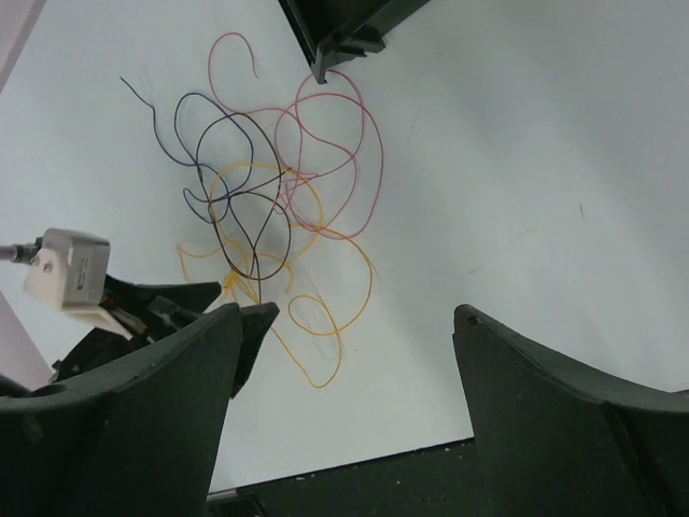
So which is further, the surface at 633,193 or the surface at 342,409? Tell me briefly. Looks like the surface at 342,409.
What's the distance from my viewpoint to the surface at 201,424? Use centimetres. Tell me briefly. Estimated at 11.0 cm.
Please identify which of the surface at 213,257 and the surface at 362,266 is nearest the camera. Answer in a sentence. The surface at 362,266 sits closer.
depth from camera for the surface at 95,168
Use centimetres. Answer in a sentence. The depth is 58.1 cm.
